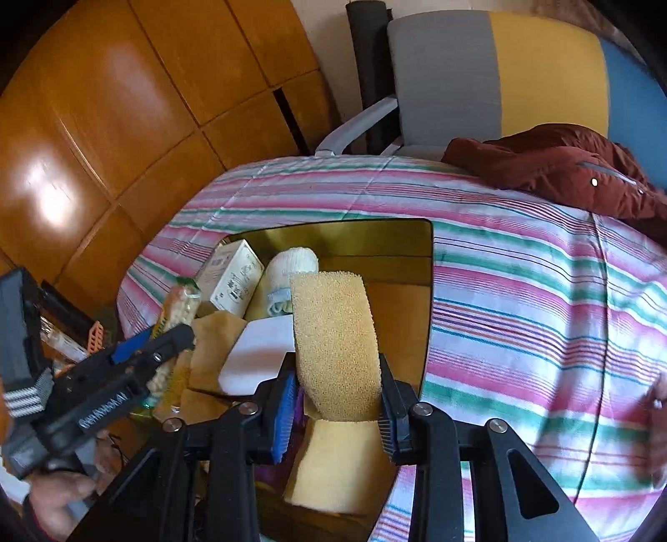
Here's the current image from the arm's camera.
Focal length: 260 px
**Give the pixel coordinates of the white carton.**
(x=233, y=274)

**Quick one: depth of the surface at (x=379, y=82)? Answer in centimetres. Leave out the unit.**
73.2

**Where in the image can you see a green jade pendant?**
not in the image

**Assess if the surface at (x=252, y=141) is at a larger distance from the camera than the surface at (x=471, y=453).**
yep

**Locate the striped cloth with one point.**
(x=521, y=292)

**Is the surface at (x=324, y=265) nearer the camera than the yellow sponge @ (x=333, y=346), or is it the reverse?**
yellow sponge @ (x=333, y=346)

